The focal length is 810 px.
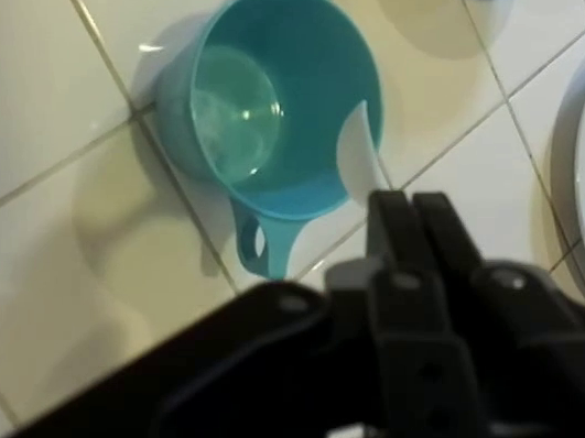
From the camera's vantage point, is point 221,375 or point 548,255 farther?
point 548,255

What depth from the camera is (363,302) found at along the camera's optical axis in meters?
0.13

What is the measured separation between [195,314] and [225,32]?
0.13m

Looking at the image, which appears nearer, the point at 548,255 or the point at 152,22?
the point at 152,22

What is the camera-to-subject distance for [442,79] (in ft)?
1.53

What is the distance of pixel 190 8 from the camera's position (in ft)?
1.21

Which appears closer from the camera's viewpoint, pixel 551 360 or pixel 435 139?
pixel 551 360

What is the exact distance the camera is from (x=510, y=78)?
1.648ft

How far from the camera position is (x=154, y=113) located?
359mm

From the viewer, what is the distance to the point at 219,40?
0.36 m

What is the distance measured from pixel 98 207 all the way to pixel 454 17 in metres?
0.25

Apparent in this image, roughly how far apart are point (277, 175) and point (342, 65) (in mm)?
60

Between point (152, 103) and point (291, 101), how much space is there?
0.222 ft

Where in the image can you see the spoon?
(357, 157)

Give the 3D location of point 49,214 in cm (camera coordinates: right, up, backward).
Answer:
(-10.0, 0.2, -33.1)

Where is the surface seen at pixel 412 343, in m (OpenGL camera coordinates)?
(0.015, -0.016, -0.105)

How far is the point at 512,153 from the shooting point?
1.651 ft

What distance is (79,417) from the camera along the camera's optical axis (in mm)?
97
